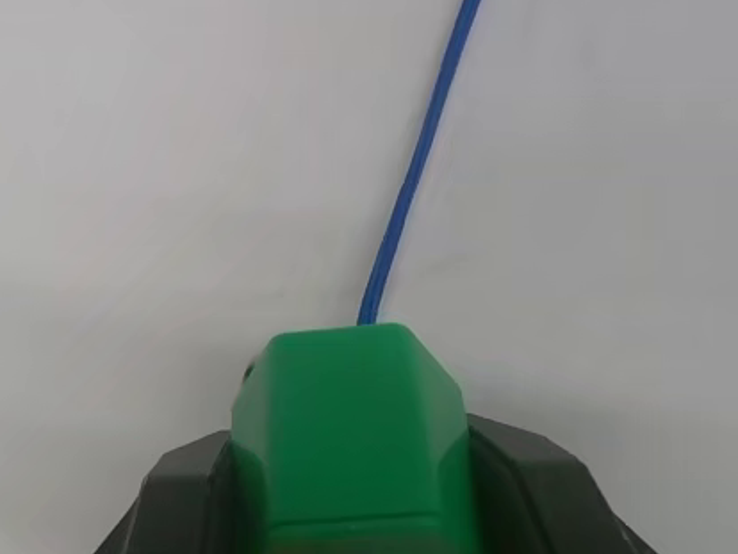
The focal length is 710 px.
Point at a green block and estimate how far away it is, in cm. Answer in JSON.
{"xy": [359, 481], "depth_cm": 7.6}
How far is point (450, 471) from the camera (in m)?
0.08
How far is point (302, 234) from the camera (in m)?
0.12
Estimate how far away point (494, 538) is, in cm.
7.6
